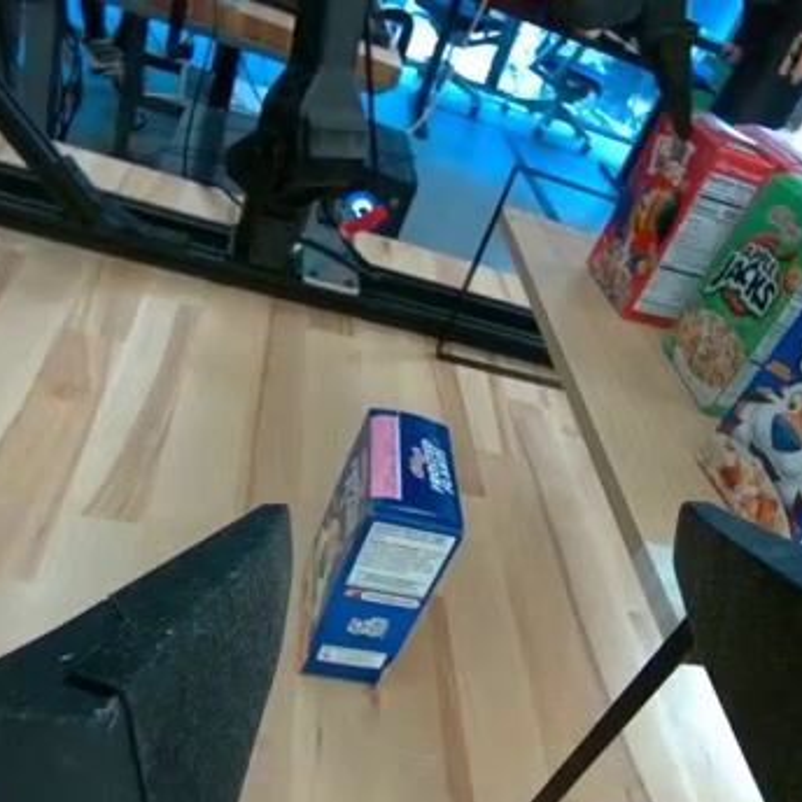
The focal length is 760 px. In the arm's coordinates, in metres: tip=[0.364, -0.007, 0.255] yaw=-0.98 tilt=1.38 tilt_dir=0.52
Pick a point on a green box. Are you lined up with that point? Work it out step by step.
Green box: pixel (800, 229)
Going straight down, the gripper lands: below the image
Error right in the image ≈ 0.187 m
Error up in the image ≈ 0.296 m
Image right, in the arm's axes = (cos(yaw), sin(yaw)) = (cos(-0.98), sin(-0.98)) = (0.557, -0.830)
Image up, in the arm's axes = (-sin(yaw), cos(yaw)) = (0.830, 0.557)
Move = error right · image right + error up · image up = 0.187 · (0.557, -0.830) + 0.296 · (0.830, 0.557) = (0.350, 0.010) m
New position = tip + move = (0.364, -0.007) + (0.350, 0.010) = (0.714, 0.003) m
Length of the move = √(0.350² + 0.010²) = 0.350 m
Lined up (within 0.02 m)? 0.350 ≥ 0.02, so no
